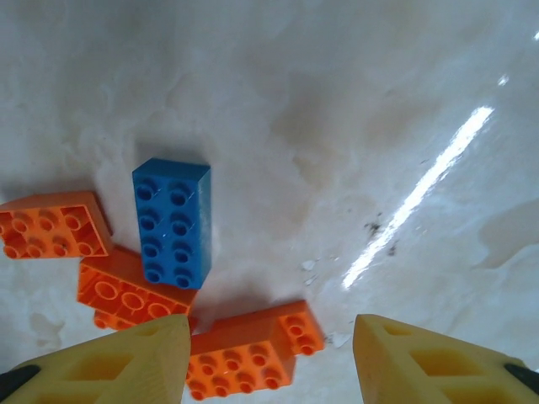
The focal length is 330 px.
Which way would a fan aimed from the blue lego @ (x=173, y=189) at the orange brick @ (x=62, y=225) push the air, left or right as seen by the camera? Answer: left
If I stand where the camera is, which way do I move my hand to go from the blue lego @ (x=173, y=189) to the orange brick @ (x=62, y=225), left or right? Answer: left
